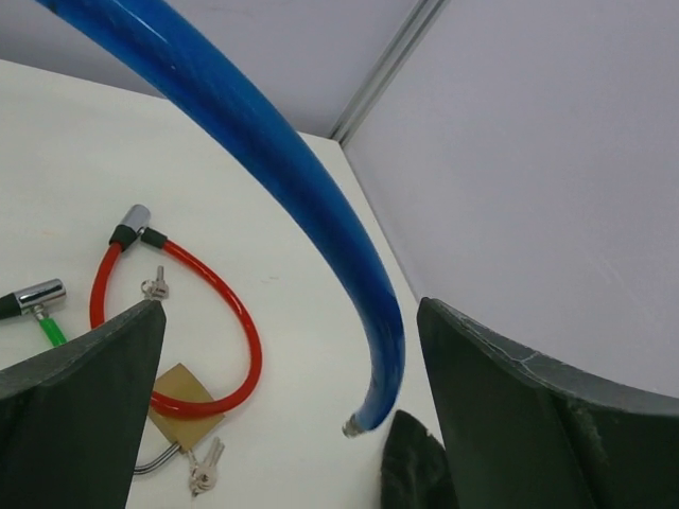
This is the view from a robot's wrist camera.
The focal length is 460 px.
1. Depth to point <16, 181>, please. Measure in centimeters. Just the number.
45.5
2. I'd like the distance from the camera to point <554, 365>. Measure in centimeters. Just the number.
9.6
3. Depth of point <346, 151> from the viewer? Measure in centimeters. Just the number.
89.9
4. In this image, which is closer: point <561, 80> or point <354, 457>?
point <354, 457>
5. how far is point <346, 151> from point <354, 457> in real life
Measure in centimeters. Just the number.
58.7
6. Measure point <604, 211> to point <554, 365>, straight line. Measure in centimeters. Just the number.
52.4
